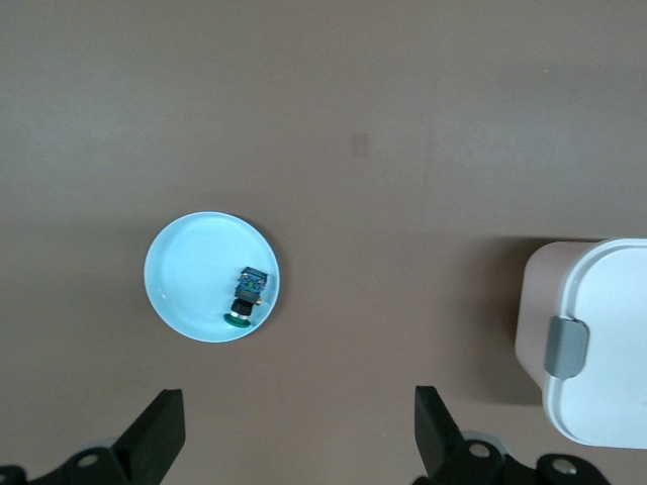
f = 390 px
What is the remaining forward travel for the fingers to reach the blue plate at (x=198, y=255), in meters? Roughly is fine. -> Approximately 0.38 meters
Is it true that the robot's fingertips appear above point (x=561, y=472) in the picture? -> Yes
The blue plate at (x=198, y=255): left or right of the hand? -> Left
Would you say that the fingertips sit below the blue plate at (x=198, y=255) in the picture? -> Yes
